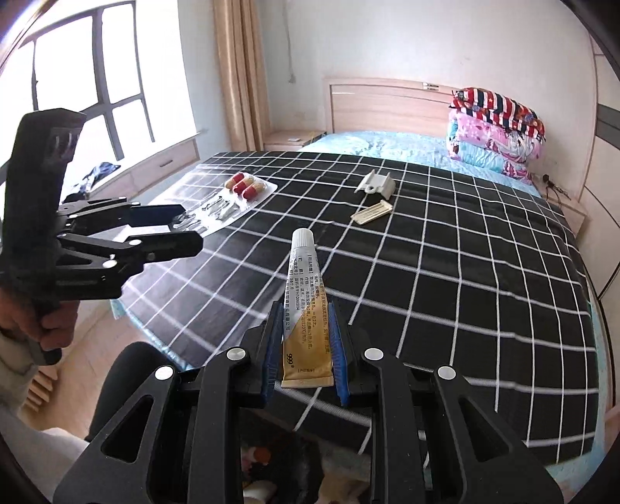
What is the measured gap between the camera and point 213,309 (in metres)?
0.227

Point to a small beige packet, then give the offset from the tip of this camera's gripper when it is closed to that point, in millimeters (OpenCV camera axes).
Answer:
(372,213), offset (86, -91, 186)

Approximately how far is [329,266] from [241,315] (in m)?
0.105

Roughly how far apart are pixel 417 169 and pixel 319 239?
280 mm

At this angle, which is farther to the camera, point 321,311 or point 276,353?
point 321,311

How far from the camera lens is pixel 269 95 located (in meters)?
1.946

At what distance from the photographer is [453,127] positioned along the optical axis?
1.258m

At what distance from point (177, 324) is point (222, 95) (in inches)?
75.89

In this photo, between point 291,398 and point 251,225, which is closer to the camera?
point 291,398

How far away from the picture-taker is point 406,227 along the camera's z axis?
0.948 feet

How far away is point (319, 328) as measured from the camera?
11.2 centimetres

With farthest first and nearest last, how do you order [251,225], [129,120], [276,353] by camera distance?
[129,120] > [251,225] > [276,353]

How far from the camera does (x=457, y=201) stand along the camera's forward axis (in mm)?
321

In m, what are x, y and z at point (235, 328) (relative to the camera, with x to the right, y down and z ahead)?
(-0.069, 0.070, 0.207)

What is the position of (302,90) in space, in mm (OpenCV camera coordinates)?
(-56, -1474, 1795)

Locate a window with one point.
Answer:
(78, 89)

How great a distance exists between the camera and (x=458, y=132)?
44.87 inches

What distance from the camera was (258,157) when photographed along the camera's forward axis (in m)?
0.552

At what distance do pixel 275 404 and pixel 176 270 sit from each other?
21.4cm

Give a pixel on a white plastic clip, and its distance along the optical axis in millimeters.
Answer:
(376, 184), 338 millimeters
